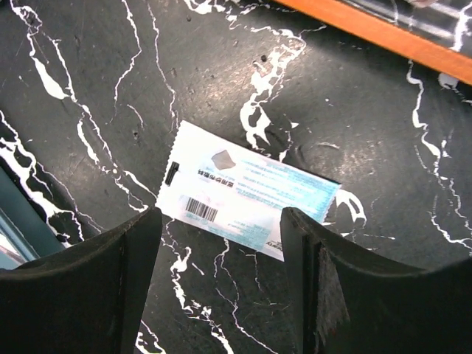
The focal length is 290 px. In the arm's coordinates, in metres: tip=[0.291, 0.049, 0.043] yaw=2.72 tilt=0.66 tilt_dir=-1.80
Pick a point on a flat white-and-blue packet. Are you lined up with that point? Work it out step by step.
Flat white-and-blue packet: pixel (247, 190)
Spot straight below the gripper: (228, 196)
Error right in the picture: about 0.011 m
Error up in the picture: about 0.004 m
Picture right, in the arm's axes = (cos(yaw), sin(yaw)) = (cos(2.72), sin(2.72)) = (-0.912, 0.409)
Picture up, in the arm's axes = (-sin(yaw), cos(yaw)) = (-0.409, -0.912)
Move = error right * picture right + error up * picture up = 0.011 * (-0.912, 0.409) + 0.004 * (-0.409, -0.912) = (-0.012, 0.001) m
Target = tip + move = (0.291, 0.049) + (-0.012, 0.001) = (0.279, 0.050) m
Length of the move = sqrt((-0.012)^2 + 0.001^2) = 0.012 m
Lined up (within 0.02 m)? 0.012 < 0.02, so yes
